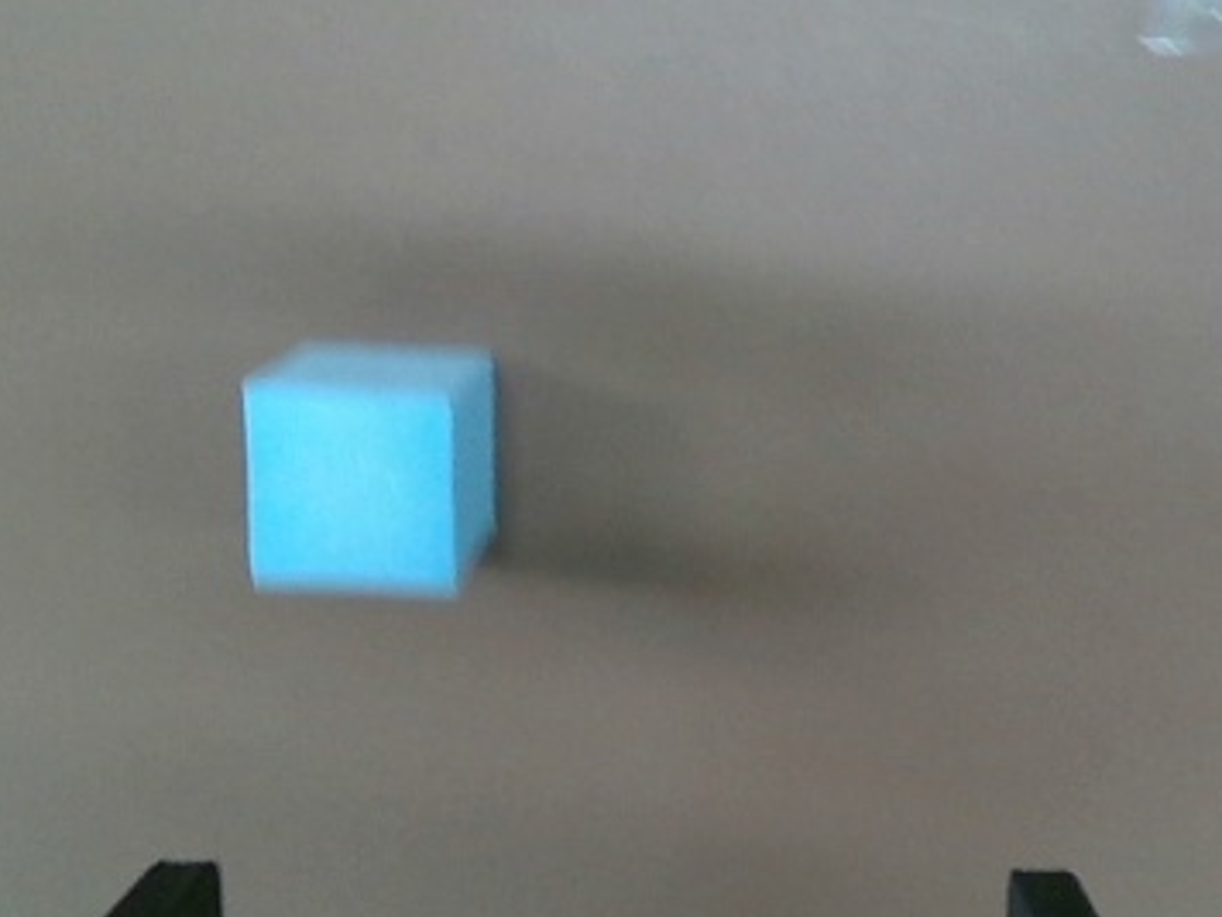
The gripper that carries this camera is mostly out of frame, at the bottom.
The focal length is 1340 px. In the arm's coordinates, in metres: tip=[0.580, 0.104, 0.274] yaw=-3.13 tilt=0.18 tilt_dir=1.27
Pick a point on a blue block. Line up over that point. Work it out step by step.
Blue block: pixel (369, 437)
Going straight down, the gripper lands at: (719, 362)
Error right in the image ≈ -0.095 m
Error up in the image ≈ -0.004 m
Image right, in the arm's axes = (cos(yaw), sin(yaw)) = (cos(-3.13), sin(-3.13)) = (-1.000, -0.012)
Image up, in the arm's axes = (-sin(yaw), cos(yaw)) = (0.012, -1.000)
Move = error right · image right + error up · image up = -0.095 · (-1.000, -0.012) + (-0.004) · (0.012, -1.000) = (0.095, 0.005) m
New position = tip + move = (0.580, 0.104) + (0.095, 0.005) = (0.675, 0.109) m
Distance to move = √(0.095² + 0.005²) = 0.095 m
Already lined up (within 0.02 m)? 0.095 ≥ 0.02, so no
